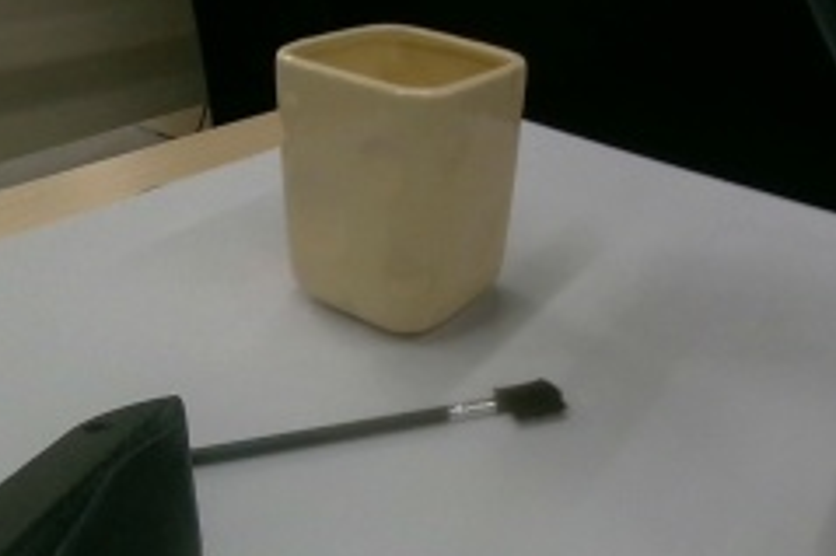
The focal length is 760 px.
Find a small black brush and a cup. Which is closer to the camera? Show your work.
Small black brush: pixel (529, 400), depth ≈ 30.5 cm
Cup: pixel (397, 92), depth ≈ 26.7 cm
Compare the depths: 26.7 < 30.5
Answer: cup
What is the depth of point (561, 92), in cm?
97.1
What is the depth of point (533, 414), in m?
0.299
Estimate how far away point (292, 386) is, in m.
0.304
